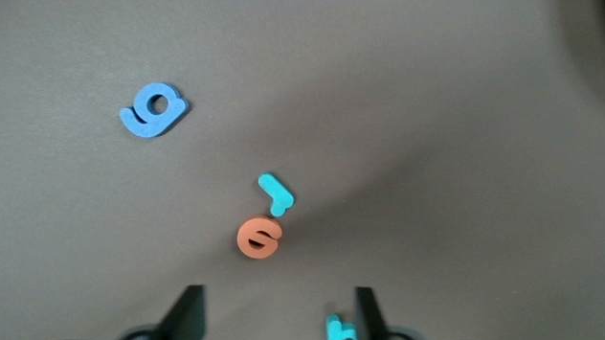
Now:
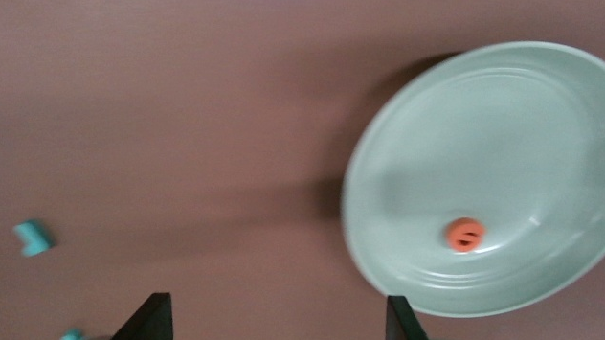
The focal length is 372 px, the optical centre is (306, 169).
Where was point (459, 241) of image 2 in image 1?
out of view
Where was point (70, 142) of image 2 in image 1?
[294, 55]
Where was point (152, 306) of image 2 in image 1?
on the gripper
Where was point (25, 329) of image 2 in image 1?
[278, 339]
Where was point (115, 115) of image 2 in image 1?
[336, 5]
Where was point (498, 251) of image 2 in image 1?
out of view
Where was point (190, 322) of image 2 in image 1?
[462, 250]
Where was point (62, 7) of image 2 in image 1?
out of view
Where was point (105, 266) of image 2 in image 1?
[356, 209]
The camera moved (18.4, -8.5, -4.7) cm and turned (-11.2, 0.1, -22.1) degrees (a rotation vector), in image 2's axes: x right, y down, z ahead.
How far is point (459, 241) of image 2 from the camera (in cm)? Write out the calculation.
In image 1: out of view, so can't triangulate
Estimated depth ≈ 27.4 cm
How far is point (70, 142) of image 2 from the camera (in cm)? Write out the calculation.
In image 1: (294, 55)
Lens distortion: small
Without the rotation = (294, 55) rotated by (11.2, -0.1, 22.1) degrees = (354, -25)
Disparity in x = 354 - 70 = 284 px
Pixels from centre = 354 - 306 = 48 px
Depth = (focal length · move right - pixels from centre · move ahead) / disparity = (372 · 18.4 - 48 · (-4.7)) / 284 = (6844.8 - (-225.6)) / 284 = 7070.4 / 284 = 24.9 cm
